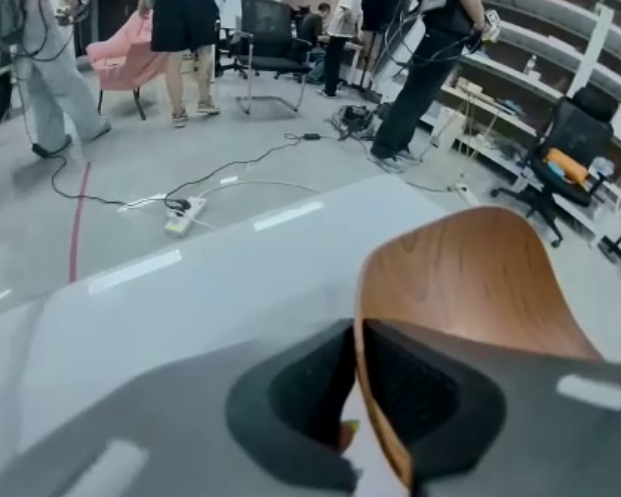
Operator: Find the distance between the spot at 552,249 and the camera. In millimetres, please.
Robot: About 1016 mm from the camera.
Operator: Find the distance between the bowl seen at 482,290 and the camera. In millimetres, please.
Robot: About 177 mm from the camera.
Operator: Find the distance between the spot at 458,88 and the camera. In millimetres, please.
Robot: About 1612 mm from the camera.
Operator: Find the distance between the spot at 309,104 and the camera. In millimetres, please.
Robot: About 2052 mm from the camera.
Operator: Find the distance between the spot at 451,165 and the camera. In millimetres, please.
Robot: About 1604 mm from the camera.
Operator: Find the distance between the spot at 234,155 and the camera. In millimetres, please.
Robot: About 1211 mm from the camera.
